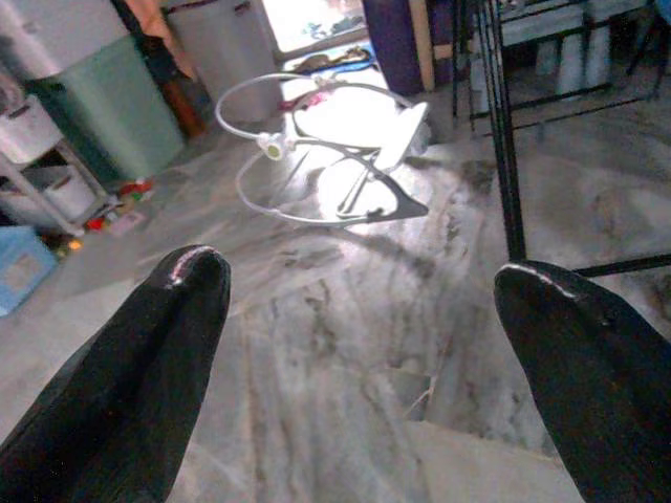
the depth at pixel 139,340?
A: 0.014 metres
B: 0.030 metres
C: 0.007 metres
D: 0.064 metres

D

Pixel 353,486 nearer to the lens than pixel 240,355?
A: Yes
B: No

A

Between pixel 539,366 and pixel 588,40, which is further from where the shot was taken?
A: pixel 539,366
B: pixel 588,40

B

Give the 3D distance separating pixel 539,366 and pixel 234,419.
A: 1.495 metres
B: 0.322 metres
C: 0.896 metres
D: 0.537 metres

C

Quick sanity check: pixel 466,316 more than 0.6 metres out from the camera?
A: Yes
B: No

A

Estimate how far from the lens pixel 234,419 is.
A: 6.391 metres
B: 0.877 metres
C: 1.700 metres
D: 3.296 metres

B

